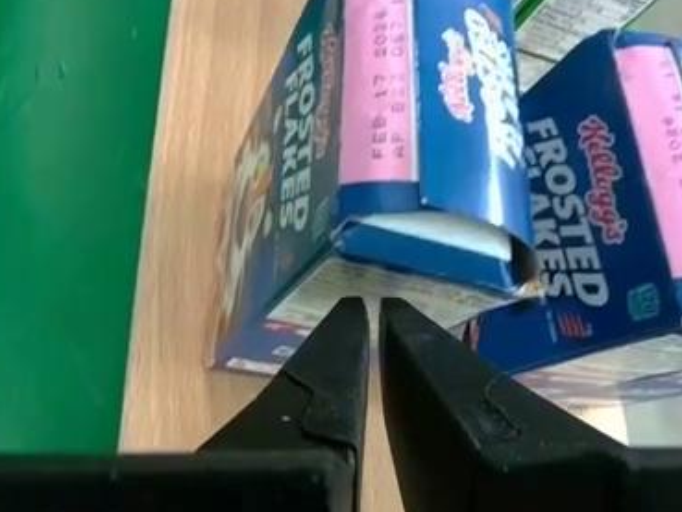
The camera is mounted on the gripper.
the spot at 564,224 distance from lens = 14.3cm
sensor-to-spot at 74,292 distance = 23.1cm
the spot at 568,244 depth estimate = 14.1cm
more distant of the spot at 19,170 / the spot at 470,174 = The spot at 19,170
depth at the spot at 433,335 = 8.8cm
